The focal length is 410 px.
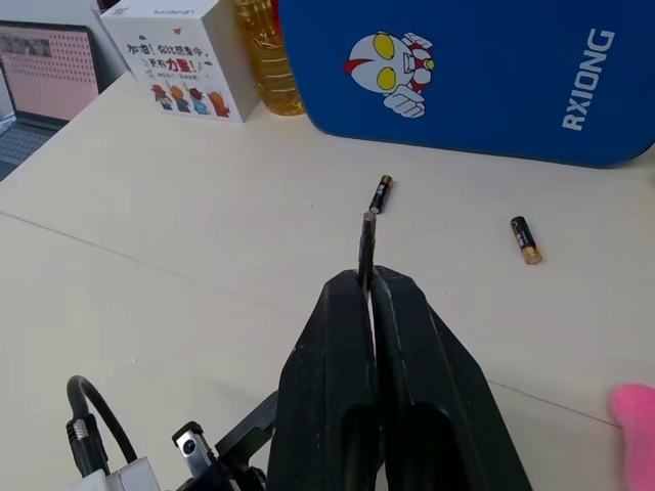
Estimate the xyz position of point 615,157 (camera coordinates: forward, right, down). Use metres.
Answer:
(0.412, 0.301, -0.091)

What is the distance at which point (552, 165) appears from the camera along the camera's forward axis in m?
0.450

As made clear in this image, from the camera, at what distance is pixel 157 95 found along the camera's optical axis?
631 mm

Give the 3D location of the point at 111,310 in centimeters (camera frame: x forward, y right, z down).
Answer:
(44.7, -23.5, 7.2)

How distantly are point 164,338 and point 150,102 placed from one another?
1.516 ft

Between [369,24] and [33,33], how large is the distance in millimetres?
903

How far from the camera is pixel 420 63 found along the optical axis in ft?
1.355

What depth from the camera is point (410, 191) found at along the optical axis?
46.5 centimetres

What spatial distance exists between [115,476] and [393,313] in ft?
0.434

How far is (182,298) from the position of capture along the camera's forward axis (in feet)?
1.439

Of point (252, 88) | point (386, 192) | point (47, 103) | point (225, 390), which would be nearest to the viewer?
point (225, 390)

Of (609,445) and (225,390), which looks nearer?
(609,445)

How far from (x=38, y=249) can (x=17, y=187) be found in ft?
0.544

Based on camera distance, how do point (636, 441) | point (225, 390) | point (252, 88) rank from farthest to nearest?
point (252, 88) > point (225, 390) > point (636, 441)

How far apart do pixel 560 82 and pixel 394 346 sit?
40.8 centimetres

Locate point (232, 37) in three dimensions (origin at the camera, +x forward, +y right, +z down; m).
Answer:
(0.542, -0.121, -0.280)

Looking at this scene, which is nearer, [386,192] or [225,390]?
[225,390]

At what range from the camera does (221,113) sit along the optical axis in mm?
599

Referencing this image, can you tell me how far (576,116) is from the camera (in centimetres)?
39.3

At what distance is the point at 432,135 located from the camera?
478 millimetres

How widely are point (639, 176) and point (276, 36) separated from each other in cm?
44.0

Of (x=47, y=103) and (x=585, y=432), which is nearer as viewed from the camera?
(x=585, y=432)

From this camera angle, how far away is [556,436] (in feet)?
0.972
